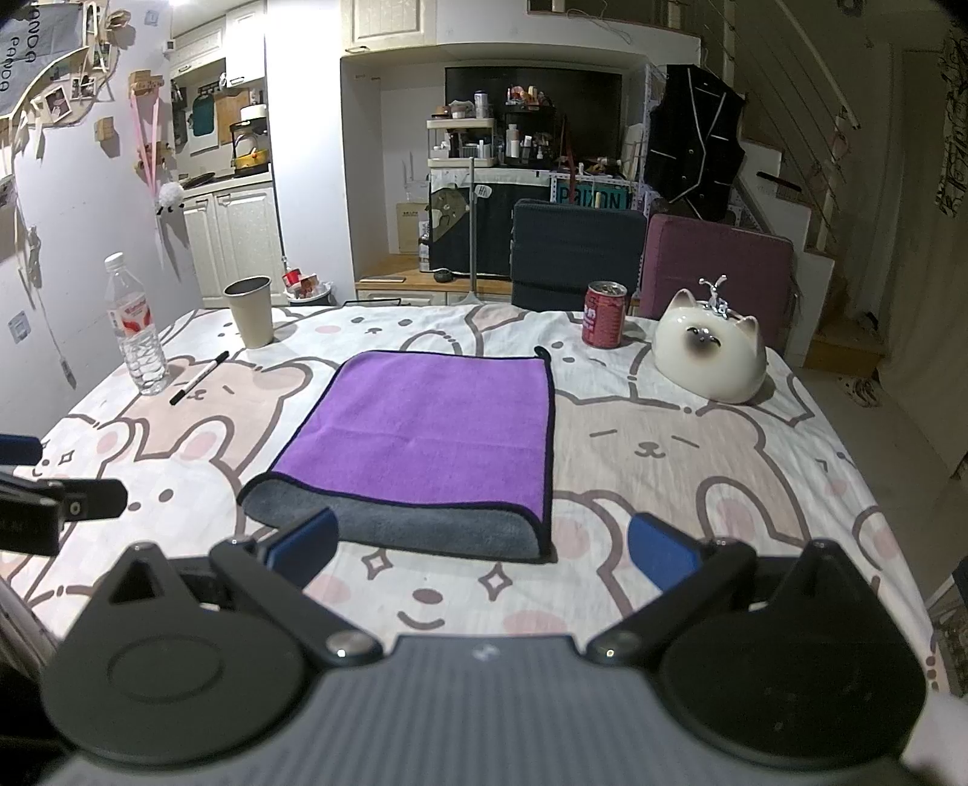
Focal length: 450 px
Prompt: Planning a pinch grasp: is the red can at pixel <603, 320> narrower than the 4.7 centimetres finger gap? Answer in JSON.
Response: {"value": false}

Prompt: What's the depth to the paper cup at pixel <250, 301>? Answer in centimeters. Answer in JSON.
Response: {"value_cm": 61.9}

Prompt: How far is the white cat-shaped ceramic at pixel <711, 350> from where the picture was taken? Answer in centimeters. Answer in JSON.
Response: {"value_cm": 52.9}

